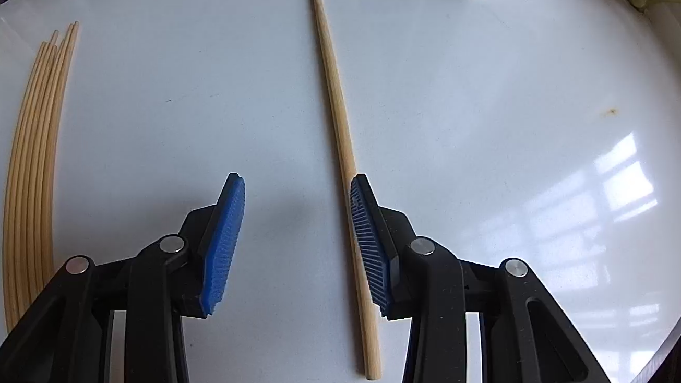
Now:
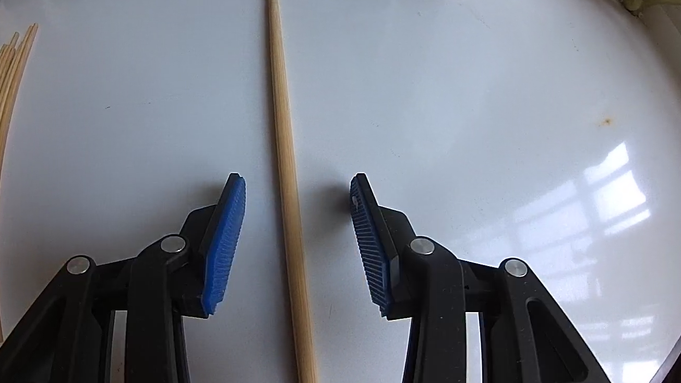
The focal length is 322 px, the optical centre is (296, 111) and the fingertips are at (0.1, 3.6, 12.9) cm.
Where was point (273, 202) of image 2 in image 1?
[333, 187]
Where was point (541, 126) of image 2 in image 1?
[554, 118]
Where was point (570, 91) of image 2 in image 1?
[579, 85]
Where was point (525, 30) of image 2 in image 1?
[539, 29]
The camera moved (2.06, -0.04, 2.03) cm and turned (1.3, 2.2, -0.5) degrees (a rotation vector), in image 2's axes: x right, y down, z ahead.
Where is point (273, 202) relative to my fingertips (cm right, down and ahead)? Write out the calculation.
Same point in image 1: (333, 187)
Lens distortion: small
Corrected for the turn = (333, 187) rotated by (-1.3, -2.2, 0.5) degrees = (320, 195)
Shift in x = 320 - 273 = 47 px
Pixels from centre = 320 - 296 = 24 px
Depth = (focal length * move right - pixels from centre * move ahead) / shift = (322 * 2.06 - 24 * 2.03) / 47 = (663.32 - 48.72) / 47 = 614.6 / 47 = 13.1 cm
Right of the camera = (x - centre x) * depth / focal length = (273 - 296) * 13.1 / 322 = -0.9 cm
Down from the camera = (y - centre y) * depth / focal length = (202 - 111) * 13.1 / 322 = 3.7 cm
Offset = (right, down, depth) - fingertips = (-0.9, 3.7, 13.1) - (0.1, 3.6, 12.9) = (-1.0, 0.1, 0.2) cm
Would the fingertips close on that exact spot? yes
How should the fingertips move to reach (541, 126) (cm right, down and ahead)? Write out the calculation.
Same point in image 1: (554, 118)
Lens distortion: too large to triangulate
Estimated depth: about 14.0 cm
Right of the camera: about 13.6 cm
Down from the camera: about 0.9 cm
Offset = (right, down, depth) - fingertips = (13.6, 0.9, 14.0) - (0.1, 3.6, 12.9) = (13.5, -2.7, 1.1) cm
Would the fingertips close on that exact spot? no
